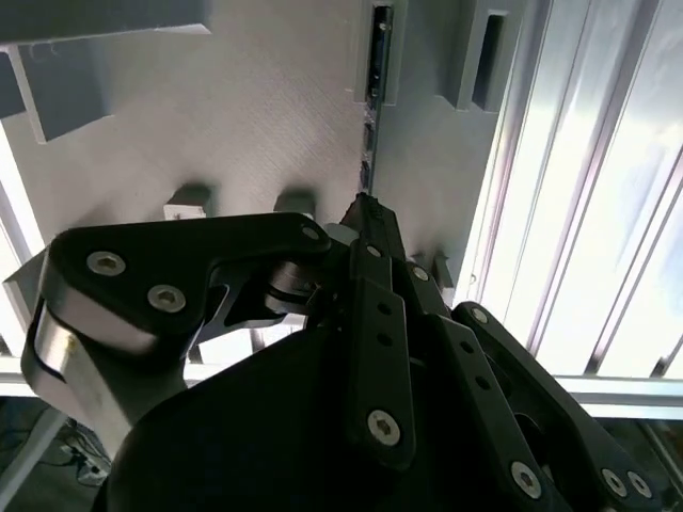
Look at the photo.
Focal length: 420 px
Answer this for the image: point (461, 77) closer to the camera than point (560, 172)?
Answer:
yes
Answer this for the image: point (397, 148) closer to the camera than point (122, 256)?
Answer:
no
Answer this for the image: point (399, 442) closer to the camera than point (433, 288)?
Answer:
yes
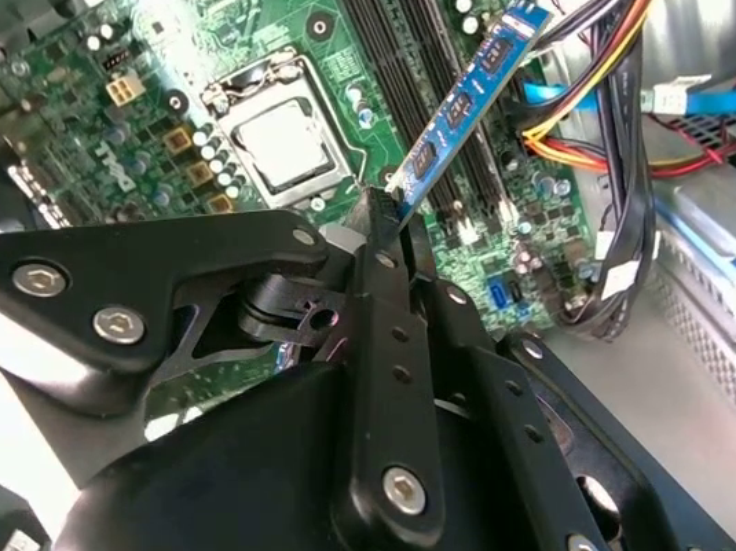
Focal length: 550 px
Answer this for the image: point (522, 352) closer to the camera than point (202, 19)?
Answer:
yes
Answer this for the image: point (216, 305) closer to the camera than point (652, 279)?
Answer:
yes
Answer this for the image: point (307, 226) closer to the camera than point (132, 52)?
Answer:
yes
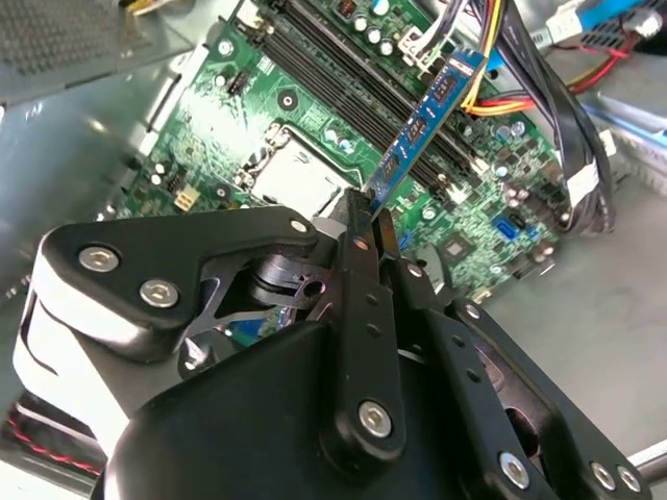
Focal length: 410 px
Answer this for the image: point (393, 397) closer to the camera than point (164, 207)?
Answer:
yes
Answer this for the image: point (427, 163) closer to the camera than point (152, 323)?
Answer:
no
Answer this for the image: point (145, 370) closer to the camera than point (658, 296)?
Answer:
yes
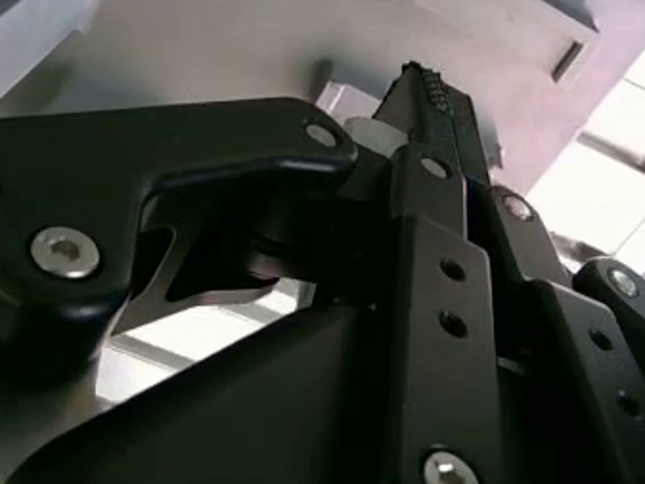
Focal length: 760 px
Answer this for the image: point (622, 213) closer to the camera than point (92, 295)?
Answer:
no
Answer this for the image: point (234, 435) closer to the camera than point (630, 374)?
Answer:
yes
